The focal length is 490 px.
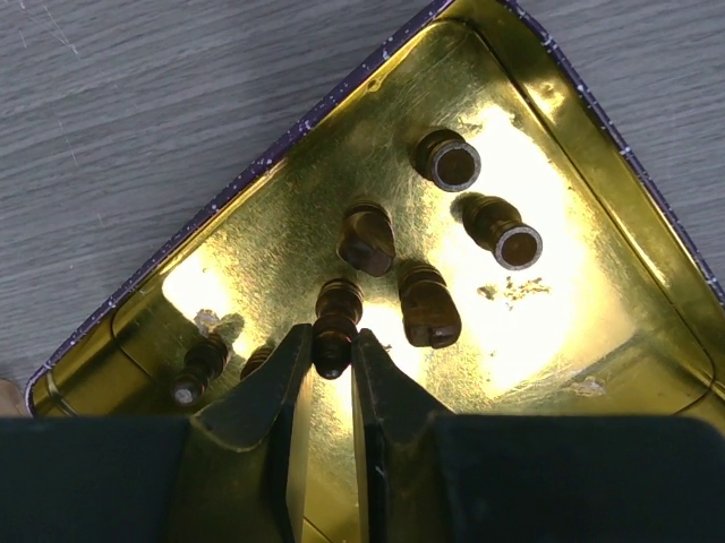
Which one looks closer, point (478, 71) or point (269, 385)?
point (269, 385)

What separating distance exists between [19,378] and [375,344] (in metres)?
0.167

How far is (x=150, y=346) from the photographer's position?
186 millimetres

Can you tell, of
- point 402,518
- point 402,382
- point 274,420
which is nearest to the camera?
point 402,518

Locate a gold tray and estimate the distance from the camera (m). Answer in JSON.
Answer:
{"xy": [568, 328], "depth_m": 0.181}

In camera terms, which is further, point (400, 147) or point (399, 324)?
point (399, 324)

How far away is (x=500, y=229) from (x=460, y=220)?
2.9 centimetres

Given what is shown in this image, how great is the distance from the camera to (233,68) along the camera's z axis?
0.156m

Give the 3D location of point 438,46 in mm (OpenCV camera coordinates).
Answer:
(23, -68, 150)

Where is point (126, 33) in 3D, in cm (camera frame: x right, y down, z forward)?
(-7.6, -7.6, 15.3)

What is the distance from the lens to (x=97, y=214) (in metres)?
0.173

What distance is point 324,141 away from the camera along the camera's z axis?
0.161 meters

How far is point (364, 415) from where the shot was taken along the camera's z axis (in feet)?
0.266

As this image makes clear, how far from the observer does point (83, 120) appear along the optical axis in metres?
0.162

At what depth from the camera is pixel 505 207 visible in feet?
0.513

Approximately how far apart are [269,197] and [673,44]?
0.442 ft

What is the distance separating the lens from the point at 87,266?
0.590 ft

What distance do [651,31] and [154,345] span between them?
20.0cm
